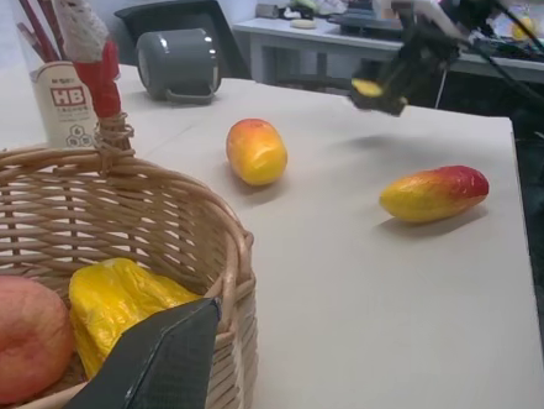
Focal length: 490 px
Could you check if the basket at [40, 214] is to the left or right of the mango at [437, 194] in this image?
Left.

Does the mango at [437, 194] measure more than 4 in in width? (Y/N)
N.

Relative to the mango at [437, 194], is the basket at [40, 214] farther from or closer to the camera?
Closer.

